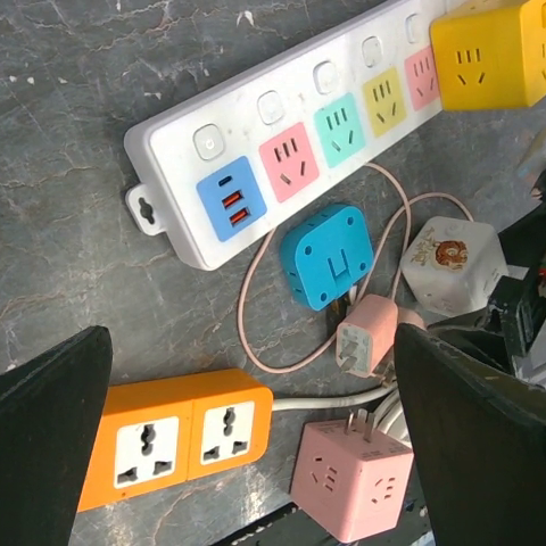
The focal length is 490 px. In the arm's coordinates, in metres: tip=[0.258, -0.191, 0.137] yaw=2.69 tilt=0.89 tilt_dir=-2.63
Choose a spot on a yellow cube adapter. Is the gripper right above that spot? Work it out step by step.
Yellow cube adapter: at (502, 39)
Spot straight below the gripper: (106, 272)
Offset right in the image: about 0.211 m
Offset up in the image: about 0.127 m
Image right, in the arm's axes = (cos(yaw), sin(yaw)) = (cos(2.69), sin(2.69)) = (-0.900, 0.436)
Image up, in the arm's axes = (-sin(yaw), cos(yaw)) = (-0.436, -0.900)
Move = offset right * image right + offset up * image up = 0.211 * (-0.900, 0.436) + 0.127 * (-0.436, -0.900) = (-0.245, -0.022) m
Goal = tip + move = (0.258, -0.191) + (-0.245, -0.022) = (0.013, -0.213) m
Distance to move = sqrt((-0.245)^2 + (-0.022)^2) = 0.246 m
Lined up (within 0.02 m)? 0.246 >= 0.02, so no
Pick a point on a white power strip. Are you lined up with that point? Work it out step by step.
White power strip: at (240, 154)
Spot straight below the gripper: (106, 272)
Offset right in the image: about 0.062 m
Offset up in the image: about 0.059 m
Image right, in the arm's axes = (cos(yaw), sin(yaw)) = (cos(2.69), sin(2.69)) = (-0.900, 0.436)
Image up, in the arm's axes = (-sin(yaw), cos(yaw)) = (-0.436, -0.900)
Move = offset right * image right + offset up * image up = 0.062 * (-0.900, 0.436) + 0.059 * (-0.436, -0.900) = (-0.082, -0.026) m
Goal = tip + move = (0.258, -0.191) + (-0.082, -0.026) = (0.176, -0.217) m
Distance to move = sqrt((-0.082)^2 + (-0.026)^2) = 0.086 m
Lined up (within 0.02 m)? 0.086 >= 0.02, so no
